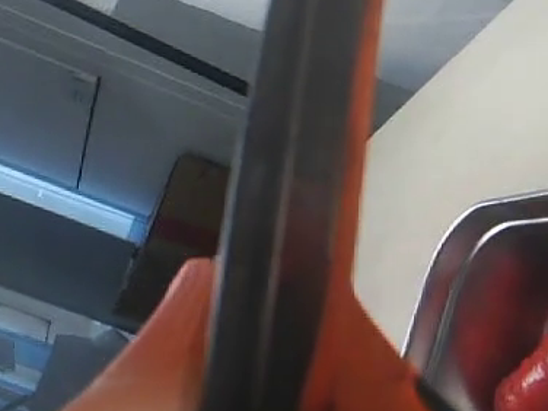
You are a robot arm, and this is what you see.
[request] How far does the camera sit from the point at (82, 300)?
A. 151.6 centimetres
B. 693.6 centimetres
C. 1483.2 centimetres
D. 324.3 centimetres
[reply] D
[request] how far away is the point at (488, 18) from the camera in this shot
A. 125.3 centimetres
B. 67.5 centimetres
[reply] B
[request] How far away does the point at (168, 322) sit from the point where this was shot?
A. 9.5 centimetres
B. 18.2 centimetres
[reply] A
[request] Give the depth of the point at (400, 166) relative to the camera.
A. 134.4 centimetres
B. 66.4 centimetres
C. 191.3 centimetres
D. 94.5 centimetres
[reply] B
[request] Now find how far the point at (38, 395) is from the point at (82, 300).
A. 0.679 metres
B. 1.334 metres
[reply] B
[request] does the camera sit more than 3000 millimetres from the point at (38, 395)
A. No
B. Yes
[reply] A
